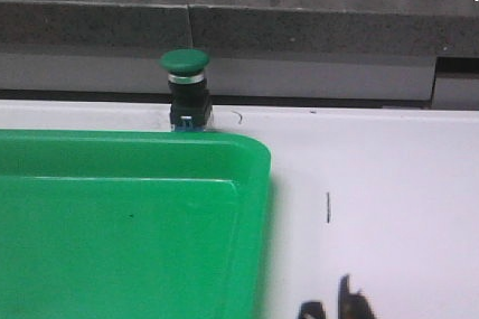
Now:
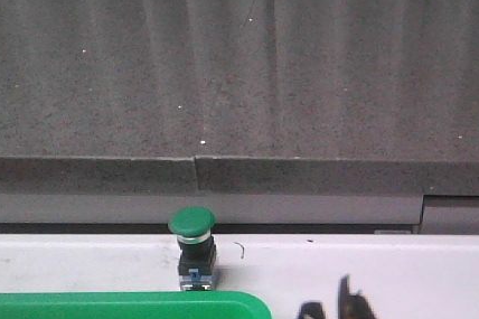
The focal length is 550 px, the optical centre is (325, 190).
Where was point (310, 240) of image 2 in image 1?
[313, 111]
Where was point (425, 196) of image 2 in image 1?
[438, 61]
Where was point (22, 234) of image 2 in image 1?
[5, 99]
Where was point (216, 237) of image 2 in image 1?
[213, 103]
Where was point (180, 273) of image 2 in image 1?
[172, 122]
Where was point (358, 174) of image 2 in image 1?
[366, 30]
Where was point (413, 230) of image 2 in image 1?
[423, 106]
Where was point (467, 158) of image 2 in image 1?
out of view
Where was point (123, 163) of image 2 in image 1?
[111, 11]
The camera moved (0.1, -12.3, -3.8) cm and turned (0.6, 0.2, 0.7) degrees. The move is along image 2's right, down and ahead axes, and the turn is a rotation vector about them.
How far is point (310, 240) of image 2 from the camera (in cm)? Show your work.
Same point in image 1: (313, 111)
Lens distortion: small
With the camera's turn undone = (313, 111) rotated by (-0.6, -0.2, -0.7) degrees = (310, 117)
Parallax in y = 117 − 240 = -123 px
Pixels from centre = 117 − 190 = -73 px
Depth = (focal length × move down − pixels from centre × move ahead) ÷ parallax = (550 × (-12.3) − (-73) × (-3.8)) ÷ (-123) = (-6765 − 277.4) ÷ (-123) = -7042.4 ÷ (-123) = 57.3 cm
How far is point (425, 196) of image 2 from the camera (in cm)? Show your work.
Same point in image 1: (438, 61)
Lens distortion: small
With the camera's turn undone = (438, 61) rotated by (-0.6, -0.2, -0.7) degrees = (434, 66)
Parallax in y = 66 − 196 = -130 px
Pixels from centre = 66 − 190 = -124 px
Depth = (focal length × move down − pixels from centre × move ahead) ÷ parallax = (550 × (-12.3) − (-124) × (-3.8)) ÷ (-130) = (-6765 − 471.2) ÷ (-130) = -7236.2 ÷ (-130) = 55.7 cm
